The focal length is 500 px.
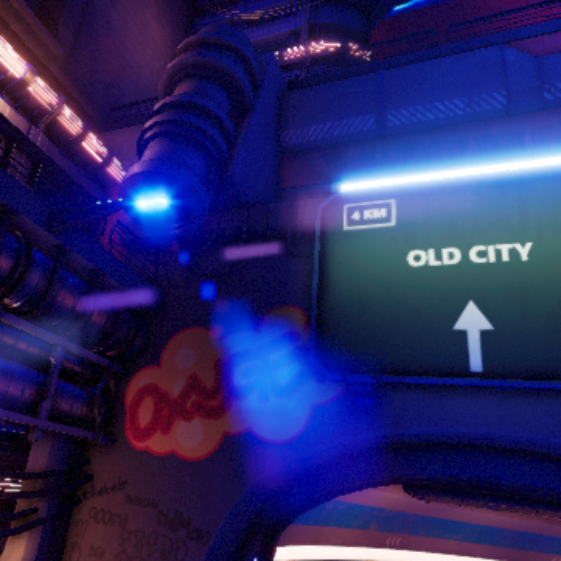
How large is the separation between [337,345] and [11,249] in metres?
8.58

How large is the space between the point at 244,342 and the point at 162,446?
13.0 ft

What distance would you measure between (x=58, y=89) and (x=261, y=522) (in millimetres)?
19602

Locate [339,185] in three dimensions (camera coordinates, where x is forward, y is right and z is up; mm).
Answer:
(14870, 1582, 2763)

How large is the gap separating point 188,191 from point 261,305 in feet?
14.0

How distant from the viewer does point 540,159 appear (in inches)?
533

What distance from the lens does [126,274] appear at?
47.9ft

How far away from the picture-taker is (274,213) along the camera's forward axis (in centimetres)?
1623

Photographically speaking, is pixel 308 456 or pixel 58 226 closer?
pixel 58 226

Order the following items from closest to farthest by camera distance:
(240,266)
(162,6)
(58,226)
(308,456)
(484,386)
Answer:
(58,226)
(484,386)
(308,456)
(240,266)
(162,6)

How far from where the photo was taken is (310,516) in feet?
67.8

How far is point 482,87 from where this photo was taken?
18096 mm

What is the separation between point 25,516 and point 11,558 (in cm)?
119

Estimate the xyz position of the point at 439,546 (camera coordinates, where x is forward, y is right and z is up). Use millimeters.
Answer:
(31715, 8960, -15622)

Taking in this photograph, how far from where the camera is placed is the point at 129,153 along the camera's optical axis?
2218cm

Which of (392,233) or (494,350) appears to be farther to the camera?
(392,233)

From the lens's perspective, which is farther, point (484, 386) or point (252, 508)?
point (252, 508)

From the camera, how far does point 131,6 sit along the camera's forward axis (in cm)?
2964

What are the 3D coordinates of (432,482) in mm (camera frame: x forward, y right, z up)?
(16792, 4576, -6309)

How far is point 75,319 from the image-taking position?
12997mm

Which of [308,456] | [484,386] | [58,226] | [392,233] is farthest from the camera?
[392,233]

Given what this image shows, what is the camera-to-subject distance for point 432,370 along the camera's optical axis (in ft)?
41.9

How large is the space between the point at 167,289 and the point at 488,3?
88.3 feet
